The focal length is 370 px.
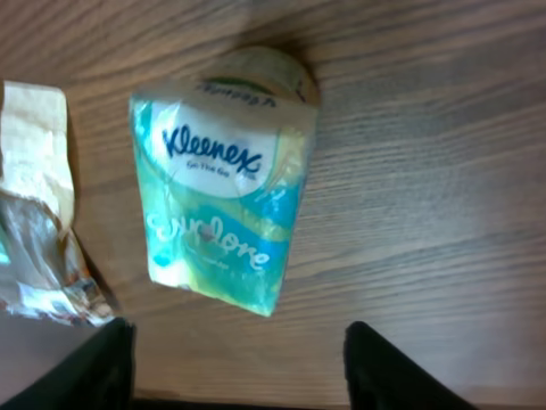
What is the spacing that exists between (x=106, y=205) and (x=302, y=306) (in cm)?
17.3

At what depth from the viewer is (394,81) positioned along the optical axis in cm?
18.8

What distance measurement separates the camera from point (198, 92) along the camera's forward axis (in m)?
0.104

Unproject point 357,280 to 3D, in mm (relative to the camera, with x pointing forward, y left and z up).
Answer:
(268, -60, -54)

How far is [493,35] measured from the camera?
17.0cm

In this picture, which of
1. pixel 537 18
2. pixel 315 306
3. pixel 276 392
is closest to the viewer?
pixel 537 18

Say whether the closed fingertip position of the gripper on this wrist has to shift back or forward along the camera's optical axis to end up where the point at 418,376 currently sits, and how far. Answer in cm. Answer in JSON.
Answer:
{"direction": "back", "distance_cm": 2.8}

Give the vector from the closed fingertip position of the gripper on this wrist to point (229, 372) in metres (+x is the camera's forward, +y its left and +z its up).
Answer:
(0.280, 0.039, -0.137)

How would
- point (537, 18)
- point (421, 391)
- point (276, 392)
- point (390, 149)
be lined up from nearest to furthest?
point (421, 391) → point (537, 18) → point (390, 149) → point (276, 392)

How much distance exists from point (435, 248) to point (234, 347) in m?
0.206

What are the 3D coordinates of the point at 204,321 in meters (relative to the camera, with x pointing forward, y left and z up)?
(0.334, 0.063, -0.107)

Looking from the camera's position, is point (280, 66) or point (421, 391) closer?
point (421, 391)

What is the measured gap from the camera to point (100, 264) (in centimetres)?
31.9

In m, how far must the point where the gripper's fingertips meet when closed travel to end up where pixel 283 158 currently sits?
0.048

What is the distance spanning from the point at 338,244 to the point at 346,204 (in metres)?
0.033

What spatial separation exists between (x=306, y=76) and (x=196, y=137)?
99 millimetres

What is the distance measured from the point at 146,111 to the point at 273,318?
0.808 feet

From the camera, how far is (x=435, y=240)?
23.6 centimetres

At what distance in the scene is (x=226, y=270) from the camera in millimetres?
124

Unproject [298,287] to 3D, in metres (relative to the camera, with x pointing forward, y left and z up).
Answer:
(0.285, -0.019, -0.063)

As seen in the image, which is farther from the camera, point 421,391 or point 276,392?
point 276,392

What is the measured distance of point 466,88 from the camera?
184mm

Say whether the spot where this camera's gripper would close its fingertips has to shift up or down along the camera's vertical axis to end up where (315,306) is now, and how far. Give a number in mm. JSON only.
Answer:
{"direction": "down", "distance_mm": 46}

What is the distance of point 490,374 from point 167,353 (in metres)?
0.292

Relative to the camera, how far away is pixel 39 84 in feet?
0.746

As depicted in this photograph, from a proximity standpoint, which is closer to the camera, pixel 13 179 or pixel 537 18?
pixel 537 18

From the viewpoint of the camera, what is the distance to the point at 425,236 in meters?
0.236
